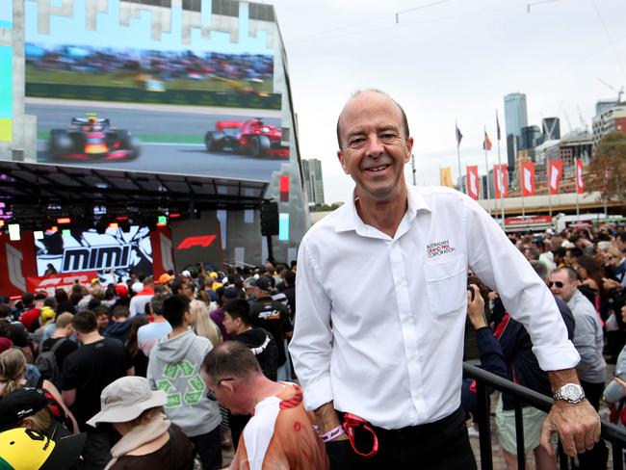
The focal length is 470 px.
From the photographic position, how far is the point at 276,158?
17.8 meters

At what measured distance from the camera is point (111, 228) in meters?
22.7

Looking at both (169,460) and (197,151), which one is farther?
(197,151)

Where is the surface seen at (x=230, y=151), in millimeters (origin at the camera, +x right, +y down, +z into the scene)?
(-3041, -3076, 17469)

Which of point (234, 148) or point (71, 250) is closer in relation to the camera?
point (234, 148)

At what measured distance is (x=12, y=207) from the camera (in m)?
20.2

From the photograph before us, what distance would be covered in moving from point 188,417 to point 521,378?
2687 millimetres

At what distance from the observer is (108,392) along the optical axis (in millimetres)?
2883

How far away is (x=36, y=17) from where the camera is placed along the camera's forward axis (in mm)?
16375

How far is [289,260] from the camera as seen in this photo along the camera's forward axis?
68.0ft

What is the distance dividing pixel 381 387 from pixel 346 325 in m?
0.24

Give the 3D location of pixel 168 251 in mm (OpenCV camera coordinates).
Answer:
(-7263, 845, 23703)

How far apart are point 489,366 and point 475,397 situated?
207 millimetres

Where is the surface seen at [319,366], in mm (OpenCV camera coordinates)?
(23, 491, 1767)

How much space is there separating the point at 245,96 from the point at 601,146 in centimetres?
3233

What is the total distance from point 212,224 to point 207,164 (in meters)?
6.80

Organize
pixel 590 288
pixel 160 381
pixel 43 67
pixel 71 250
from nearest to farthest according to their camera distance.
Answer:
pixel 160 381 < pixel 590 288 < pixel 43 67 < pixel 71 250

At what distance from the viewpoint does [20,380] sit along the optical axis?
3.58 m

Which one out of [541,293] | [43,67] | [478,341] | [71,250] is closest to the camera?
[541,293]

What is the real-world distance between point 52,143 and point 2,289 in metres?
9.68

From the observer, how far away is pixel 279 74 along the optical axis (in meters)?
18.9

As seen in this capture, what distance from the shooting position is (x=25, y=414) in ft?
8.96

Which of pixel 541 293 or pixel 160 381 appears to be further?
pixel 160 381
